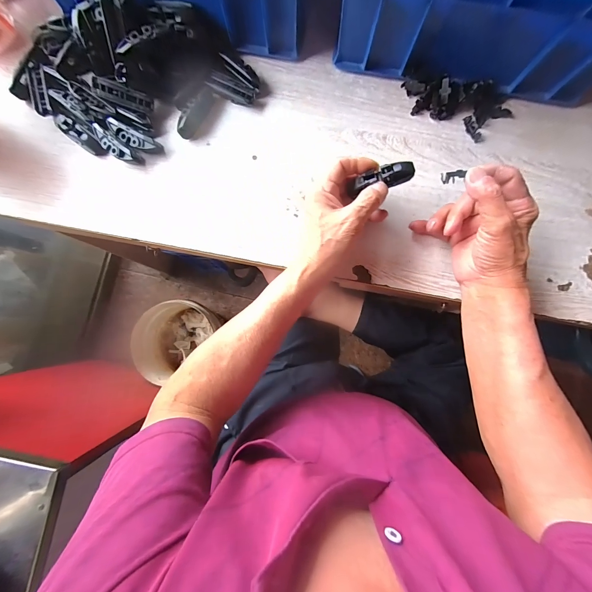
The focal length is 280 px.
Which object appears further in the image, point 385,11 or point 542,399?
point 385,11

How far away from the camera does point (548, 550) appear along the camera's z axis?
22.5cm

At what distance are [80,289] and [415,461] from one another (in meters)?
1.360

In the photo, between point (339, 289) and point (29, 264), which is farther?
point (29, 264)

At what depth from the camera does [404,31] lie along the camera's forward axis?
33.5 centimetres

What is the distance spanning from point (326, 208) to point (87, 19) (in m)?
0.367

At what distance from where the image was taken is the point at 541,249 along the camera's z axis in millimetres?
362

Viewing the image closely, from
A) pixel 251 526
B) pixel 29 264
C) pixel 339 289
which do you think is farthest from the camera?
pixel 29 264

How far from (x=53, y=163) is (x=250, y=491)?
482 mm

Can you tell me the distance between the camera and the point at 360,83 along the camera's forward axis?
0.389 m

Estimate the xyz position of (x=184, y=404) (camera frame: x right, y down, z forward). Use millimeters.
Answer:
(-118, 115, 302)

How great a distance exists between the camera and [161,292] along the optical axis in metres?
1.127

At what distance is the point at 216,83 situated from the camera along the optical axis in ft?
1.207

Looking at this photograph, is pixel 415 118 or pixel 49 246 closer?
pixel 415 118

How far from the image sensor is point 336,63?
0.382 meters

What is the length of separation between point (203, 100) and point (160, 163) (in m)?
0.101

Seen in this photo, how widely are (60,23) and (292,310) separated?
0.462m

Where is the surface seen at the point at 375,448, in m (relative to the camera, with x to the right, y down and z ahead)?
(0.083, 0.159, 0.297)

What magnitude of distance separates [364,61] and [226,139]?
0.207 metres

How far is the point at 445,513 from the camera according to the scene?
0.729 ft

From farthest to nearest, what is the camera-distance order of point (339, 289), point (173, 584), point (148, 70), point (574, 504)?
1. point (339, 289)
2. point (148, 70)
3. point (574, 504)
4. point (173, 584)

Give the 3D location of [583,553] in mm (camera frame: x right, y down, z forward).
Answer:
(213, 192, 212)

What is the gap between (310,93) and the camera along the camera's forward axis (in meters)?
0.386
